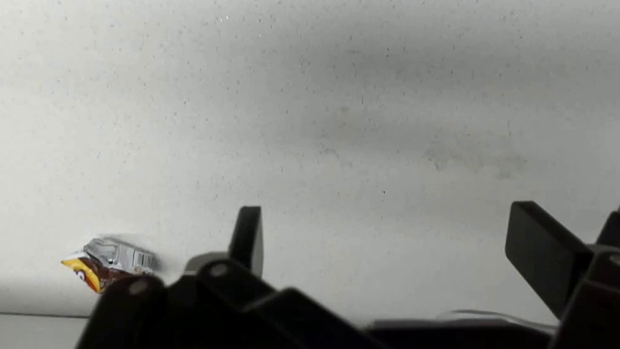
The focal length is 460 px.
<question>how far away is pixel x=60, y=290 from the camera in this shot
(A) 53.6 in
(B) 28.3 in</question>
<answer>B</answer>
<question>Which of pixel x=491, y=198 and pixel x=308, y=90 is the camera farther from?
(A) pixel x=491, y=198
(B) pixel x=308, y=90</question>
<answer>A</answer>
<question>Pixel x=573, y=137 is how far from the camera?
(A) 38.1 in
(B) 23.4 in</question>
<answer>B</answer>
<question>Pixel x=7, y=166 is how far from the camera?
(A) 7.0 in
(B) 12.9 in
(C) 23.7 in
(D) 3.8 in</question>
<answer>C</answer>
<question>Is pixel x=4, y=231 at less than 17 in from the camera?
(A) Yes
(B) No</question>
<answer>B</answer>
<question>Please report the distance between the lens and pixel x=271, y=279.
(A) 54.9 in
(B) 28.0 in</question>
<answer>B</answer>
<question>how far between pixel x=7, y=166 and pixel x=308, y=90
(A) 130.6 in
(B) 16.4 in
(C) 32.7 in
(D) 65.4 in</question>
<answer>B</answer>
